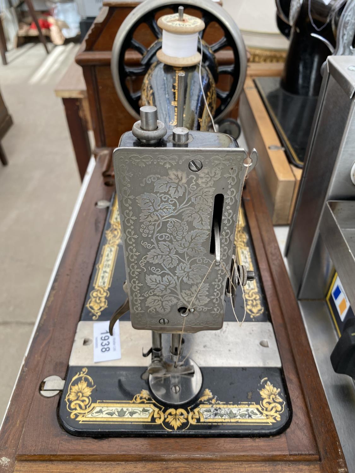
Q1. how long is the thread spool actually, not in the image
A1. 46 mm

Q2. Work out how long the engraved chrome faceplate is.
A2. 120 mm

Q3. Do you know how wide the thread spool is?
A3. 29 mm

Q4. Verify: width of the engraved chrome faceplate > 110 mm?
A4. No

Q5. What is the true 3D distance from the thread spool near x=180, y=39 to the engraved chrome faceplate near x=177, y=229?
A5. 202 mm

